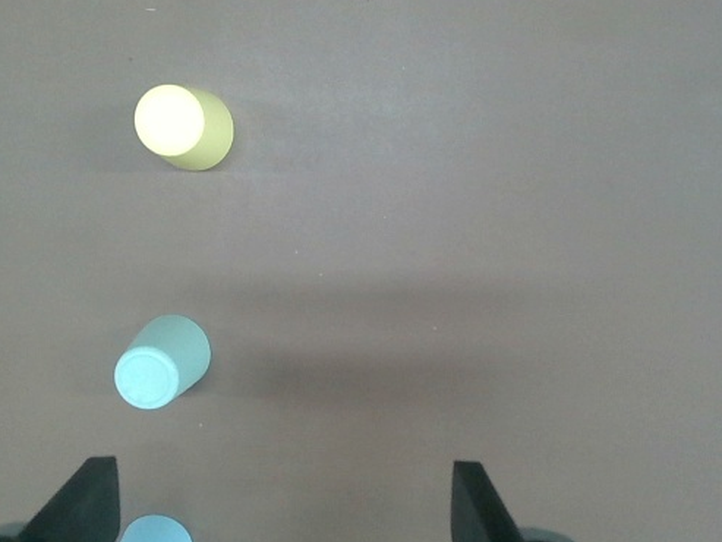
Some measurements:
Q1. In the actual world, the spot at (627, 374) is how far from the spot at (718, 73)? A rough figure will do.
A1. Approximately 30 centimeters.

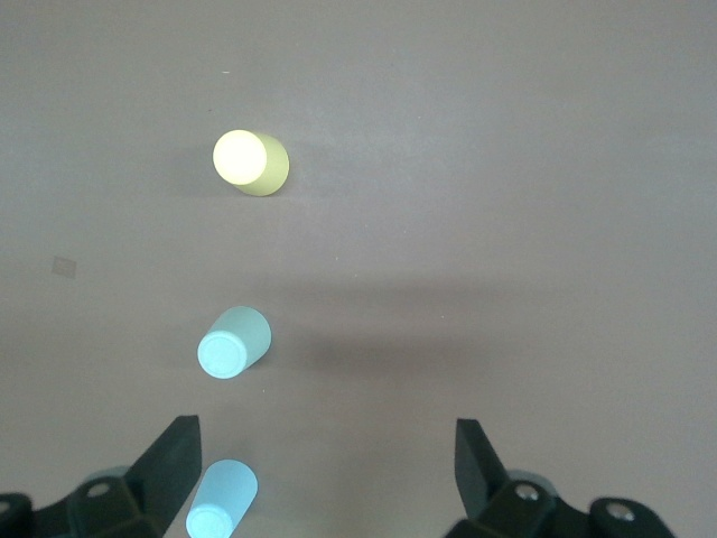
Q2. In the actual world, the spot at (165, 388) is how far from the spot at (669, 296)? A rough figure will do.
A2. Approximately 67 centimeters.

